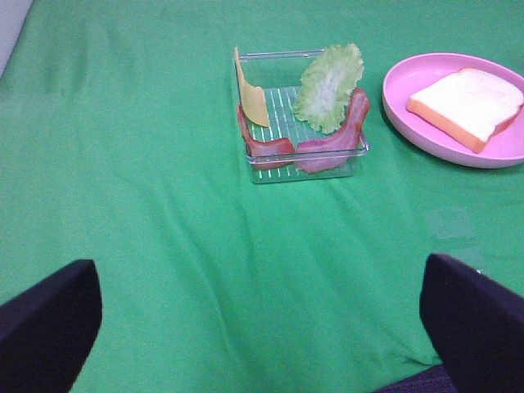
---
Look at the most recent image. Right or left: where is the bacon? right
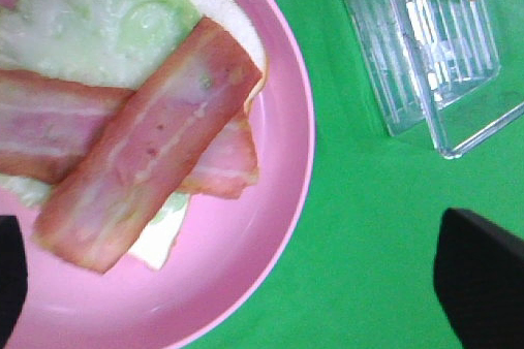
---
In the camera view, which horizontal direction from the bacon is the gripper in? right
